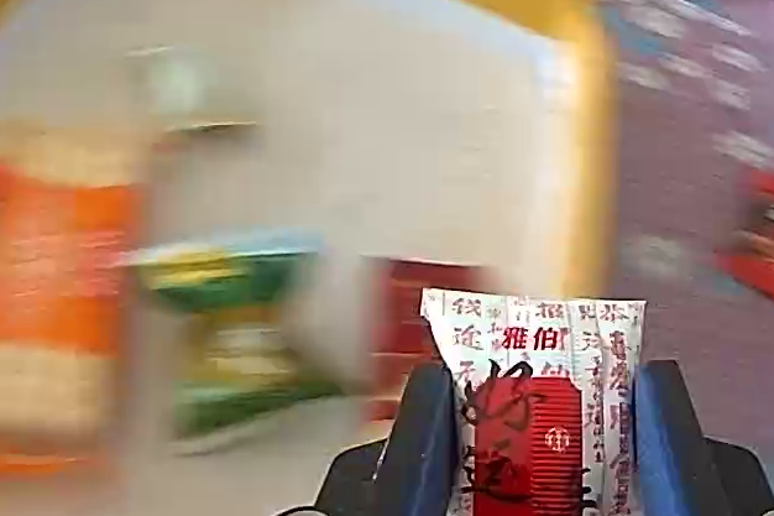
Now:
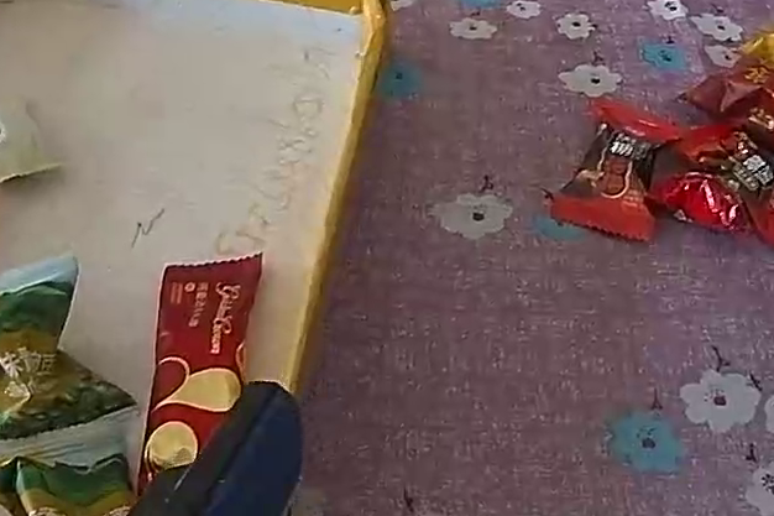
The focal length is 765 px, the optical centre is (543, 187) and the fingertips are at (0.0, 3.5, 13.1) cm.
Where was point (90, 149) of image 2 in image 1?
[281, 113]
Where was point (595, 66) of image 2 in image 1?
[746, 135]
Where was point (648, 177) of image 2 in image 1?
out of view
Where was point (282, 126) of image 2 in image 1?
[482, 134]
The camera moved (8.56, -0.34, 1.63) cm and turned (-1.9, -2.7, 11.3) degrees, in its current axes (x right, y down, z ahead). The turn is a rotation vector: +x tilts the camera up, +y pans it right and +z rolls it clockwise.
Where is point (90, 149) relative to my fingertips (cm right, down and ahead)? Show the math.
Match in image 1: (281, 113)
Lens distortion: too large to triangulate
Depth: about 25.6 cm
Right of the camera: about -17.4 cm
Down from the camera: about -1.5 cm
From the fingertips = (right, down, depth) - fingertips = (-17.4, -1.5, 25.6) - (0.0, 3.5, 13.1) = (-17.4, -5.0, 12.5) cm
Between the fingers? no
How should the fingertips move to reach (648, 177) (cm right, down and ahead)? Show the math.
Match in image 1: out of view, so can't triangulate
Depth: about 28.2 cm
Right of the camera = (x - centre x) * depth / focal length = (648 - 543) * 28.2 / 765 = 3.9 cm
Down from the camera = (y - centre y) * depth / focal length = (177 - 187) * 28.2 / 765 = -0.4 cm
From the fingertips = (right, down, depth) - fingertips = (3.9, -0.4, 28.2) - (0.0, 3.5, 13.1) = (3.9, -3.9, 15.1) cm
Between the fingers? no
